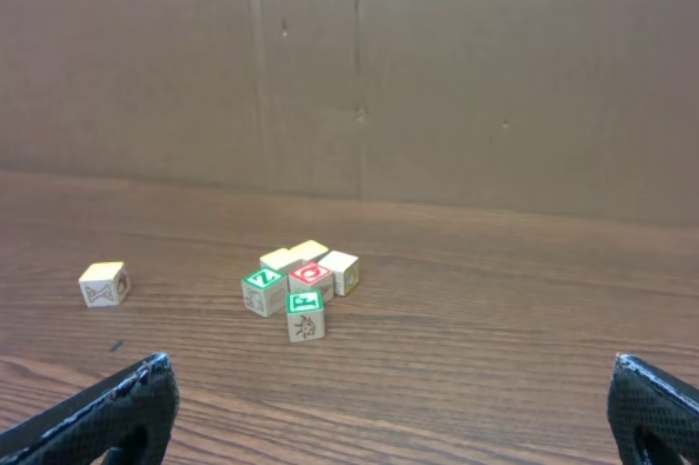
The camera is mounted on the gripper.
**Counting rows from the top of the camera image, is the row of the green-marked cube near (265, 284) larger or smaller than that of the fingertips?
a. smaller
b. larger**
a

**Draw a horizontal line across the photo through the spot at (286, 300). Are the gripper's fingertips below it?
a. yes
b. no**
a

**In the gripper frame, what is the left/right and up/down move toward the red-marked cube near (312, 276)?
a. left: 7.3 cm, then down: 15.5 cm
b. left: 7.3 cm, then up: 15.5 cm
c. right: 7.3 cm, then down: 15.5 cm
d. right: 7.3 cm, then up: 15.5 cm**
a

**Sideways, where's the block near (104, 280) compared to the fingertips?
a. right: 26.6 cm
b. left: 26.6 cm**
b

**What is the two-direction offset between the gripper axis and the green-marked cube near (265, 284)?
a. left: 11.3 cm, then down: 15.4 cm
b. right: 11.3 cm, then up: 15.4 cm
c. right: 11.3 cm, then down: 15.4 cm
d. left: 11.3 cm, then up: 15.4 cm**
a

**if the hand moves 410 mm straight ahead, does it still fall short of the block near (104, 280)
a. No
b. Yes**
a

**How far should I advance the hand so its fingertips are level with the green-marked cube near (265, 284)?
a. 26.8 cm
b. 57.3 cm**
a

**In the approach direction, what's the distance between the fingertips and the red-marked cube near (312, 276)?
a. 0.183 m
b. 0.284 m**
b

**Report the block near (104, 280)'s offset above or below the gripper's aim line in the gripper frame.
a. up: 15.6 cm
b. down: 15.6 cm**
b

